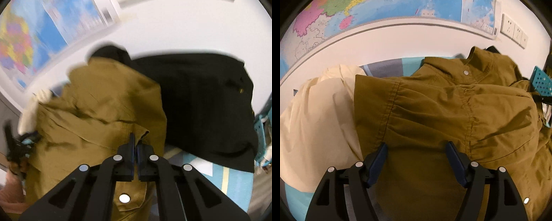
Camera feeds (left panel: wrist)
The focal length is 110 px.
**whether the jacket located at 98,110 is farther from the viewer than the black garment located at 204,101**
yes

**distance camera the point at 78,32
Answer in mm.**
approximately 187mm

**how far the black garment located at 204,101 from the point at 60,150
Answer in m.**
approximately 0.293m

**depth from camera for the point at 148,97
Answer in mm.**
approximately 149mm

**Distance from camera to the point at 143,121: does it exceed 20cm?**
no

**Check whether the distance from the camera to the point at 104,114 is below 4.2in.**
no

